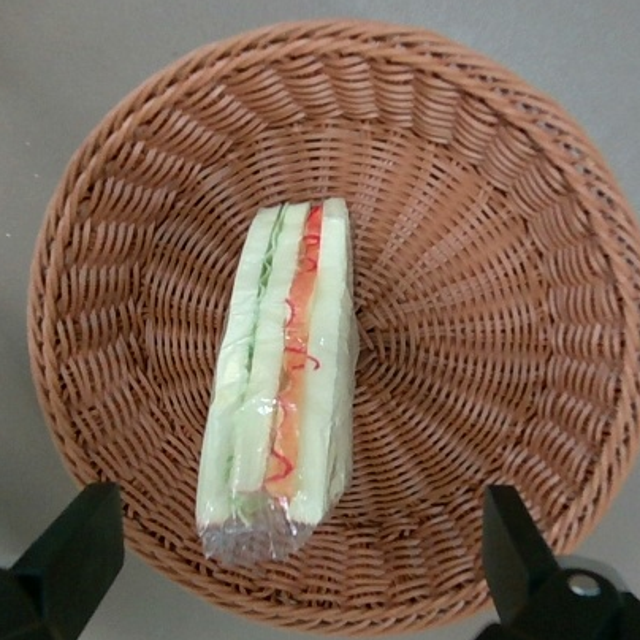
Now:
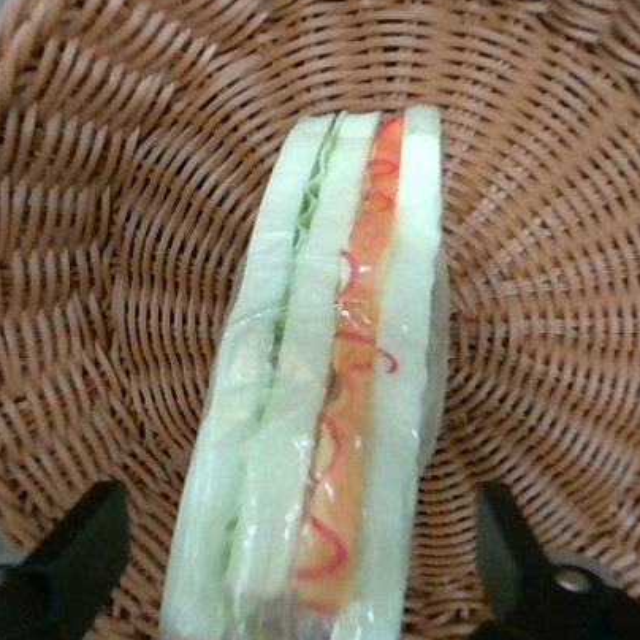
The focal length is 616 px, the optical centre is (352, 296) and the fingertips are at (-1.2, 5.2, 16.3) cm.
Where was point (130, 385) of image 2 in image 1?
[162, 394]
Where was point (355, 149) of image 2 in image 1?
[294, 230]
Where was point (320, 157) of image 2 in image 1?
[272, 238]
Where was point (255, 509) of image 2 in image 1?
[241, 448]
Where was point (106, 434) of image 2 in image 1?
[149, 429]
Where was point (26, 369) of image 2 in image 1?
[93, 388]
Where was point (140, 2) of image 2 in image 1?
[150, 149]
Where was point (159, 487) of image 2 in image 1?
[188, 463]
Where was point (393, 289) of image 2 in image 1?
[316, 320]
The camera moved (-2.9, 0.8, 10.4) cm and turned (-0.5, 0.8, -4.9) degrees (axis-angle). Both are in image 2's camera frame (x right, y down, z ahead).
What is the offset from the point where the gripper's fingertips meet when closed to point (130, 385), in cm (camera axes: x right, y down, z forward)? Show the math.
Match in image 1: (162, 394)
Lens distortion: small
Corrected for the turn = (162, 394) rotated by (0.5, -0.8, 4.9) degrees = (145, 372)
Parallax in x = 145 - 130 = 15 px
Pixels from centre = 145 - 352 = -207 px
Depth = (focal length × move right - pixels from centre × move ahead) / parallax = (616 × (-2.9) - (-207) × 10.4) / 15 = (-1786.4 - (-2152.8)) / 15 = 366.4 / 15 = 24.4 cm
Right of the camera = (x - centre x) × depth / focal length = (130 - 352) × 24.4 / 616 = -8.8 cm
Down from the camera = (y - centre y) × depth / focal length = (385 - 296) × 24.4 / 616 = 3.5 cm
From the fingertips = (right, down, depth) - fingertips = (-8.8, 3.5, 24.4) - (-1.2, 5.2, 16.3) = (-7.6, -1.7, 8.1) cm
If I closed now, would that point be between the fingertips? no
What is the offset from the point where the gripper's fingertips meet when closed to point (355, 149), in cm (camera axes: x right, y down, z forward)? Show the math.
Match in image 1: (294, 230)
Lens distortion: small
Corrected for the turn = (294, 230) rotated by (0.5, -0.8, 4.9) degrees = (291, 219)
Parallax in y = 219 - 149 = 70 px
Pixels from centre = 219 - 296 = -77 px
Depth = (focal length × move down - pixels from centre × move ahead) / parallax = (616 × 0.8 - (-77) × 10.4) / 70 = (492.8 - (-800.8)) / 70 = 1293.6 / 70 = 18.5 cm
Right of the camera = (x - centre x) × depth / focal length = (355 - 352) × 18.5 / 616 = 0.1 cm
Down from the camera = (y - centre y) × depth / focal length = (149 - 296) × 18.5 / 616 = -4.4 cm
From the fingertips = (right, down, depth) - fingertips = (0.1, -4.4, 18.5) - (-1.2, 5.2, 16.3) = (1.3, -9.6, 2.2) cm
If I closed now, would that point be between the fingertips? no
